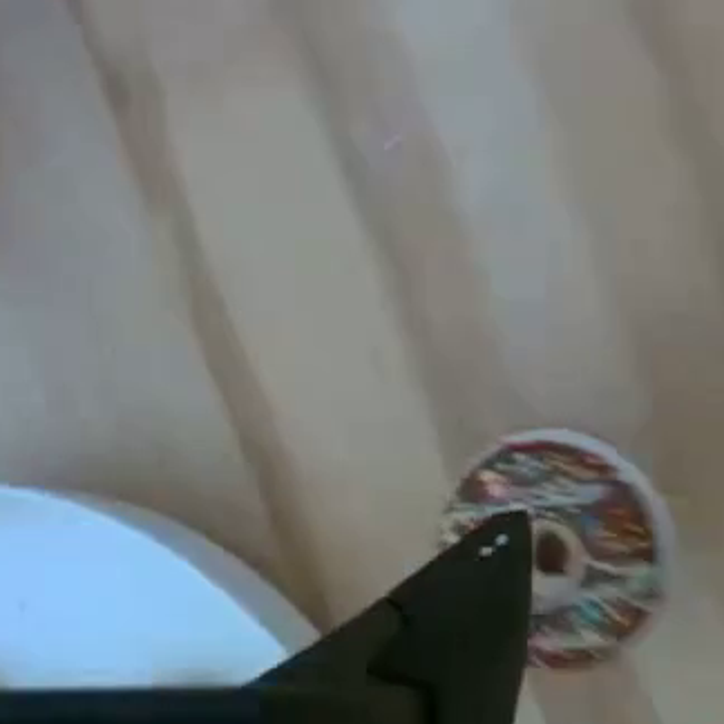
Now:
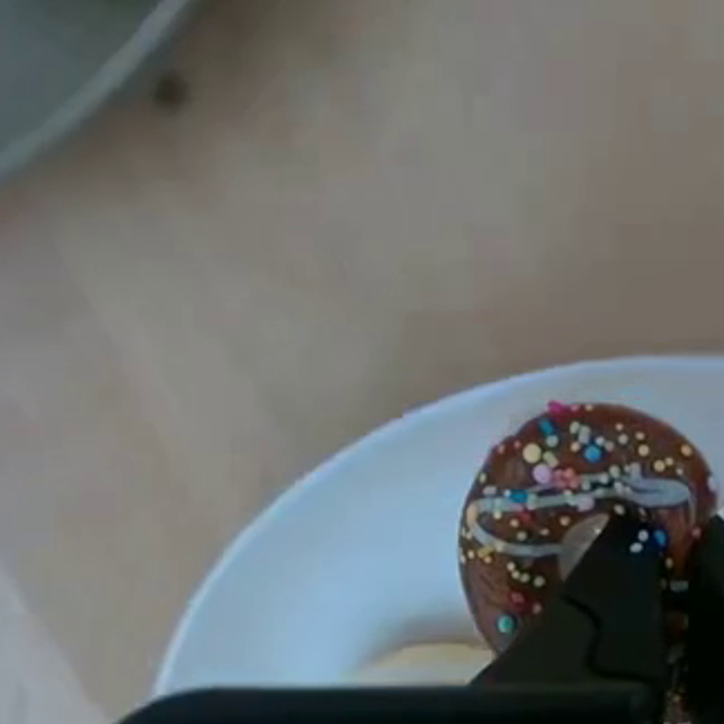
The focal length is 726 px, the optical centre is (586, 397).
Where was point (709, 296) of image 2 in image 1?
[125, 462]
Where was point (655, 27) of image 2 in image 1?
[73, 281]
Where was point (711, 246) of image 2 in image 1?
[123, 427]
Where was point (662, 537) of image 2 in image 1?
on the gripper
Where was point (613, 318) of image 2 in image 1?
[68, 473]
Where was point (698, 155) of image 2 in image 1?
[107, 364]
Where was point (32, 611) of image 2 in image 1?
out of view
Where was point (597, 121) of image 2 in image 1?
[46, 340]
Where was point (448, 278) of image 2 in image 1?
out of view
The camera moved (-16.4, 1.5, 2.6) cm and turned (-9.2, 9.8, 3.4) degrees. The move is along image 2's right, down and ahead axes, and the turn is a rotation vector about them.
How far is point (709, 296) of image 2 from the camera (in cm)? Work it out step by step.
In image 1: (125, 462)
Lens distortion: small
With the camera's turn undone = (125, 462) rotated by (9.2, -9.8, -3.4) degrees = (-68, 381)
Parallax in x = -68 - 709 = -777 px
Pixels from centre = -68 - 586 = -654 px
Depth = (focal length * move right - pixels from centre * move ahead) / parallax = (726 * (-16.4) - (-654) * 2.6) / (-777) = (-11906.4 - (-1700.4)) / (-777) = -10206 / (-777) = 13.1 cm
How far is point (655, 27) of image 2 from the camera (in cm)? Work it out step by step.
In image 1: (73, 281)
Lens distortion: too large to triangulate
Depth by eye ~ 11.7 cm
